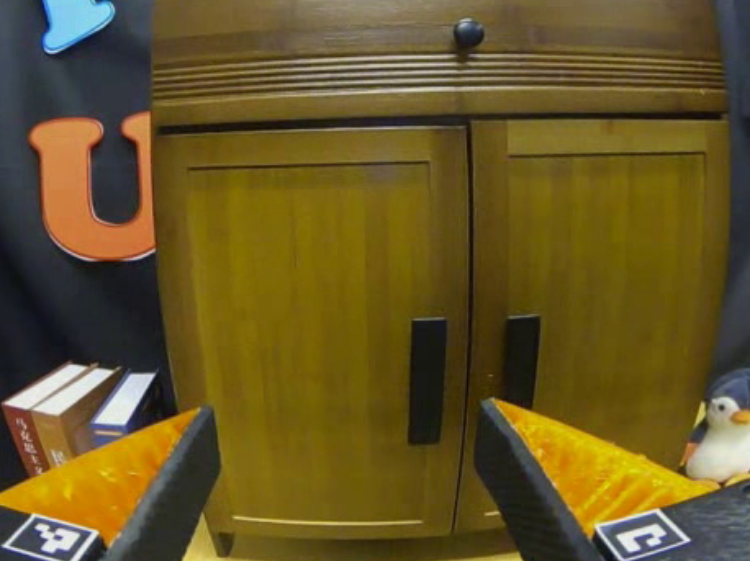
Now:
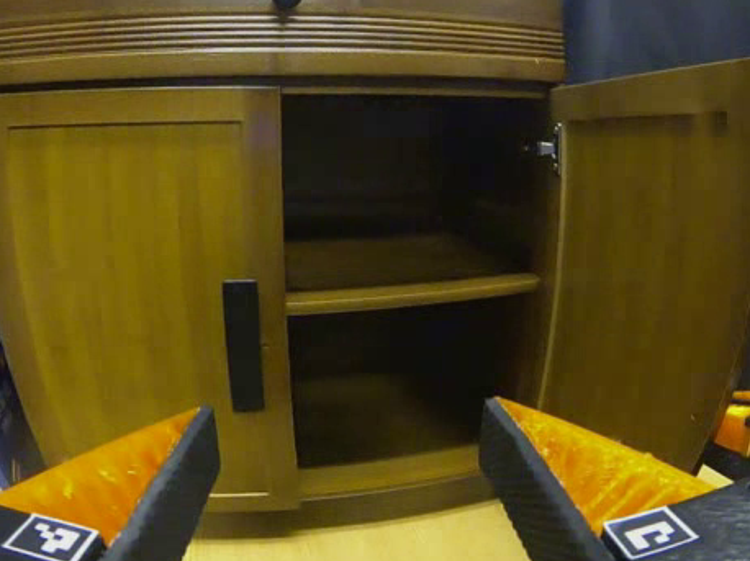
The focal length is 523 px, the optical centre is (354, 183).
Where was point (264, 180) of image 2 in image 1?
[452, 219]
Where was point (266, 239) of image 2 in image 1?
[450, 278]
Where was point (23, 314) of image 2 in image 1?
[198, 351]
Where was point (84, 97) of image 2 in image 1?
[267, 138]
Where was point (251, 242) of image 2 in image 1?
[436, 281]
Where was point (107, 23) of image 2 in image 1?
[286, 64]
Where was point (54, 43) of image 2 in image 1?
[232, 84]
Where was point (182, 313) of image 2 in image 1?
[365, 350]
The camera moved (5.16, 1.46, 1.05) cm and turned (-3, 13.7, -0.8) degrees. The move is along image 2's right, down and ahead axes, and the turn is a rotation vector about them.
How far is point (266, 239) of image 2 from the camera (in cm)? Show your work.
Match in image 1: (450, 278)
Lens distortion: too large to triangulate
Depth by eye ≈ 43.5 cm
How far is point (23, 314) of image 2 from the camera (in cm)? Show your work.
Match in image 1: (198, 351)
Lens distortion: too large to triangulate
Depth by eye ≈ 39.2 cm
